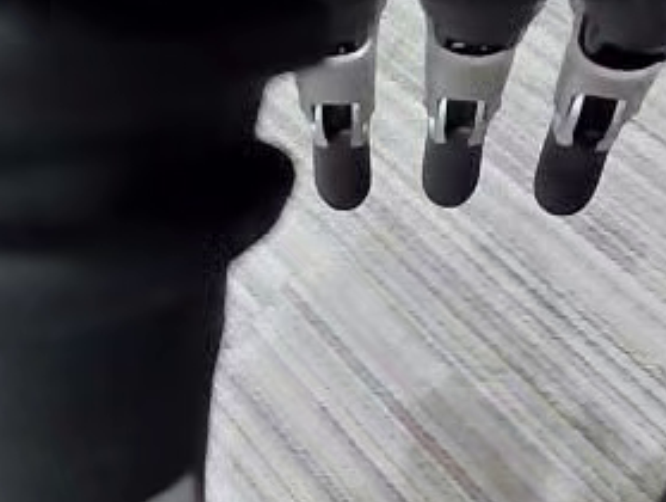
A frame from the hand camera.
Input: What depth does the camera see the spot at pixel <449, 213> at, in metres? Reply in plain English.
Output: In this image, the depth of the spot at pixel <449, 213> is roughly 0.637 m.
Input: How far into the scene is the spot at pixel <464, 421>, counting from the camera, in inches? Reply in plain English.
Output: In camera coordinates, the spot at pixel <464, 421> has a depth of 22.8 in.
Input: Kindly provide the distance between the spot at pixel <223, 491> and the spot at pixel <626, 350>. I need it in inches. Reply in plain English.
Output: The distance of the spot at pixel <223, 491> from the spot at pixel <626, 350> is about 14.3 in.
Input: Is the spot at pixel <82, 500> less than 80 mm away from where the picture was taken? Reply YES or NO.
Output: NO
